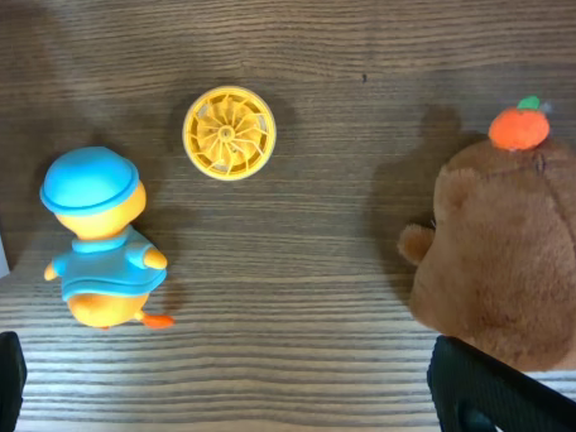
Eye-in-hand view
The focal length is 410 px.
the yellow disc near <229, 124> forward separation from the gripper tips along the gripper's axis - 15.1 centimetres
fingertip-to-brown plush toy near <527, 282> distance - 14.8 centimetres
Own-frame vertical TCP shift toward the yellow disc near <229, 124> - up
